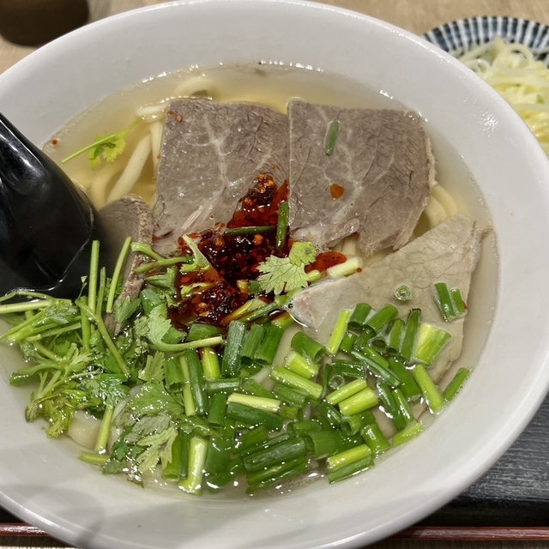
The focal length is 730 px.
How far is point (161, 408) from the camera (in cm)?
22.8
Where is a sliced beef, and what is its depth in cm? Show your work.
Position in the image: (399, 269)
Edges: (299, 321), (478, 256)
Apparent span = √((478 - 299)² + (321 - 256)²) = 190 px
Actual span ≈ 6.5 cm
Depth = focal length · actual span / apparent span = 730 · 6.5 / 190 = 25.0 cm
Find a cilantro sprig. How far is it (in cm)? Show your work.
Position in the image: (105, 147)
Edges: (62, 163), (143, 119)
Apparent span = √((143 - 62)² + (163 - 119)²) = 92 px
Actual span ≈ 3.7 cm
Depth = focal length · actual span / apparent span = 730 · 3.7 / 92 = 29.4 cm
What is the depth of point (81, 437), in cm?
23.3
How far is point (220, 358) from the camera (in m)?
0.24
